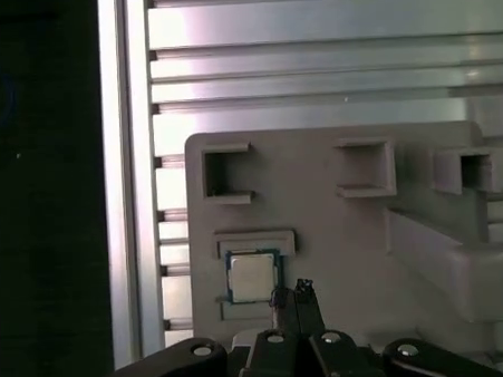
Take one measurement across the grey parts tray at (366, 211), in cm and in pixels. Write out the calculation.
Real span ≈ 21.7 cm
Edges: (189, 249), (486, 236)
Span in the image = sqrt((486 - 189)^2 + (249 - 236)^2) = 297 px
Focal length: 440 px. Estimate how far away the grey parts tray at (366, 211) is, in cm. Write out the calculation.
Depth = focal length * real span / span in the image = 440 * 21.7 / 297 = 32.1 cm
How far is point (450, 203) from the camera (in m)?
0.322
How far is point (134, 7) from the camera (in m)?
0.331
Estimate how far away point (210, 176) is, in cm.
29.6
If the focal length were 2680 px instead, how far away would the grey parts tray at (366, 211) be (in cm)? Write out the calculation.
Depth = focal length * real span / span in the image = 2680 * 21.7 / 297 = 195.8 cm
